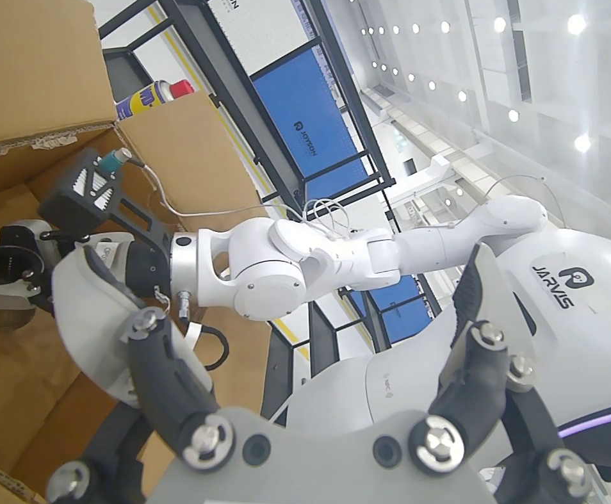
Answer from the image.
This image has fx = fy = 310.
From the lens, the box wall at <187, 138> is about 15.4 inches away.
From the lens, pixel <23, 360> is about 12.2 inches away.
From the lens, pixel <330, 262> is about 14.1 inches away.
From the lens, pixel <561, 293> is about 13.1 inches away.
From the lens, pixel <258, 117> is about 43.1 inches away.
